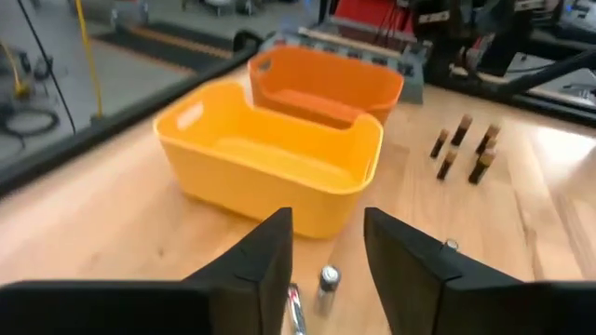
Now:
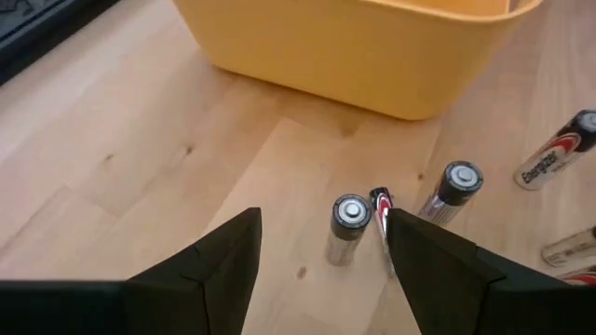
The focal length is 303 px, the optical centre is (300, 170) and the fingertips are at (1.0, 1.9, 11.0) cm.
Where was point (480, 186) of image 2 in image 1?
[339, 281]
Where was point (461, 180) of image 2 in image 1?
[329, 277]
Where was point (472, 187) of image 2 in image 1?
[335, 281]
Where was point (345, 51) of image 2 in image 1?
[272, 198]
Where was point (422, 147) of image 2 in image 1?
[322, 257]
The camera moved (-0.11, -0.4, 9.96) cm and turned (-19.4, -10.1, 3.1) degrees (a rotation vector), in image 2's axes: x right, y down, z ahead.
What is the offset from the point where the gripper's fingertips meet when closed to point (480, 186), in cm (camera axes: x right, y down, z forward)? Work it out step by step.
Same point in image 1: (339, 281)
Lens distortion: small
Corrected for the turn = (339, 281) rotated by (19.4, 10.1, -3.1) degrees = (395, 172)
Shift in x = 395 - 480 = -85 px
Pixels from centre = 395 - 300 = 95 px
Depth = (focal length * move right - pixels from centre * move ahead) / shift = (303 * (-0.11) - 95 * 9.96) / (-85) = (-33.33 - 946.2) / (-85) = -979.53 / (-85) = 11.5 cm
Right of the camera = (x - centre x) * depth / focal length = (480 - 300) * 11.5 / 303 = 6.8 cm
Down from the camera = (y - centre y) * depth / focal length = (186 - 170) * 11.5 / 303 = 0.6 cm
Offset = (right, down, depth) - fingertips = (6.8, 0.6, 11.5) - (1.0, 1.9, 11.0) = (5.8, -1.3, 0.5) cm
Would closing now pinch that exact spot? no
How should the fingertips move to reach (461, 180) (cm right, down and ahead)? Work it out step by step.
Same point in image 1: (329, 277)
Lens distortion: small
Corrected for the turn = (329, 277) rotated by (19.4, 10.1, -3.1) degrees = (385, 169)
Shift in x = 385 - 461 = -76 px
Pixels from centre = 385 - 300 = 85 px
Depth = (focal length * move right - pixels from centre * move ahead) / shift = (303 * (-0.11) - 85 * 9.96) / (-76) = (-33.33 - 846.6) / (-76) = -879.93 / (-76) = 11.6 cm
Right of the camera = (x - centre x) * depth / focal length = (461 - 300) * 11.6 / 303 = 6.2 cm
Down from the camera = (y - centre y) * depth / focal length = (180 - 170) * 11.6 / 303 = 0.4 cm
Offset = (right, down, depth) - fingertips = (6.2, 0.4, 11.6) - (1.0, 1.9, 11.0) = (5.2, -1.5, 0.6) cm
Would closing now pinch that exact spot? no
